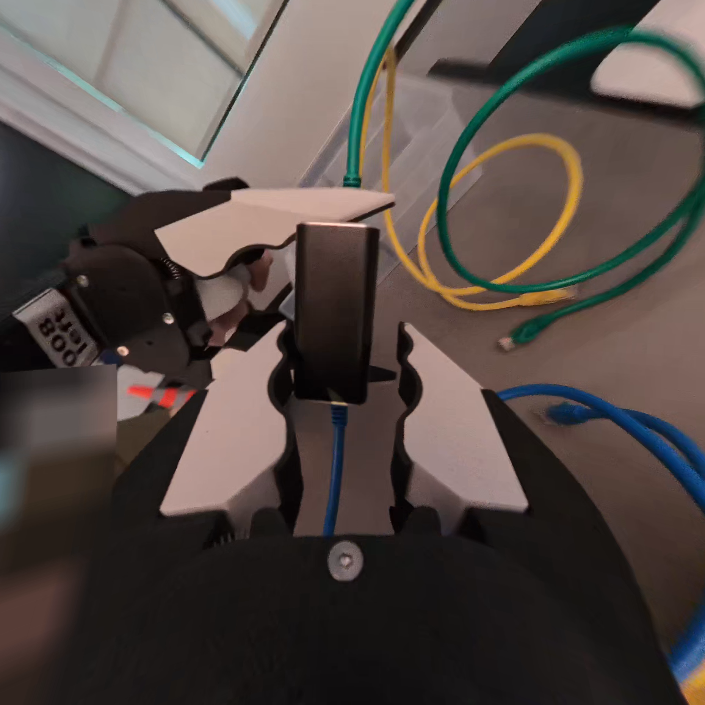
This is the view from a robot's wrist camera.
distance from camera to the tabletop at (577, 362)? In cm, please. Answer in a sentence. Along the camera's viewing axis, the tabletop at (577, 362) is 22.8cm out.
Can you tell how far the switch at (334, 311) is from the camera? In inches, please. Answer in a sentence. The switch at (334, 311) lies at roughly 4.0in from the camera.
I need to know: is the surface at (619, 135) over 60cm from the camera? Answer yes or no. No
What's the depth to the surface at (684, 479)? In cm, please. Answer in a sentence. Relative to the camera, the surface at (684, 479) sits at a depth of 11.3cm.
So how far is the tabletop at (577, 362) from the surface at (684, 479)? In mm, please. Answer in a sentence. The Euclidean distance from the tabletop at (577, 362) to the surface at (684, 479) measures 130mm.
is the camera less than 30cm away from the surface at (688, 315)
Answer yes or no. Yes
